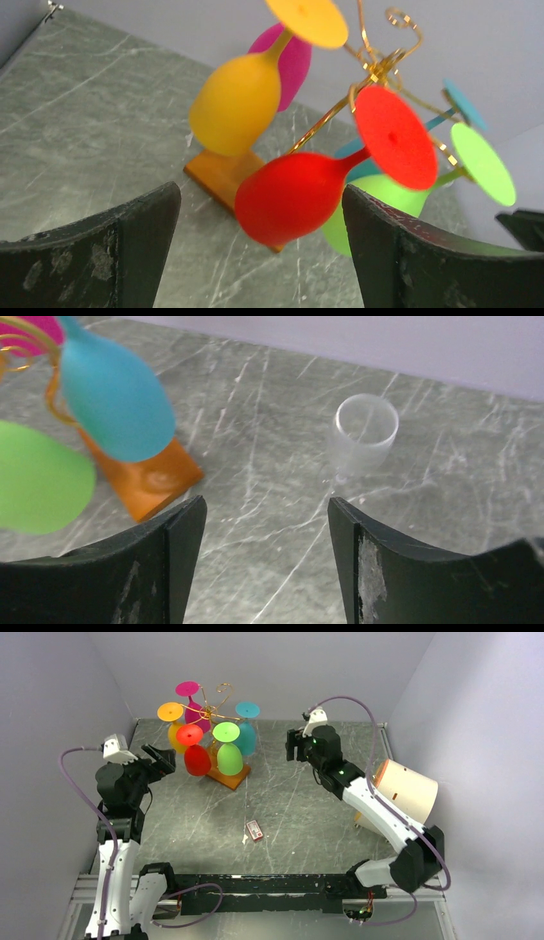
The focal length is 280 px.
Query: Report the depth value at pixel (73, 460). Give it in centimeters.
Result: 23.5
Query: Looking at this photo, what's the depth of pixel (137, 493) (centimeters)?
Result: 41.7
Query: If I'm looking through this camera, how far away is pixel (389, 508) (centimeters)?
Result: 40.7
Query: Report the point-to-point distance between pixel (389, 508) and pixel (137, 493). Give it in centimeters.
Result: 37.5
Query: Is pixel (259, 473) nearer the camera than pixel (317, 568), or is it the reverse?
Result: pixel (317, 568)
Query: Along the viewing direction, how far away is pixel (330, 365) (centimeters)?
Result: 51.3
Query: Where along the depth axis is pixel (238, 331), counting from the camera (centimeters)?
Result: 53.6
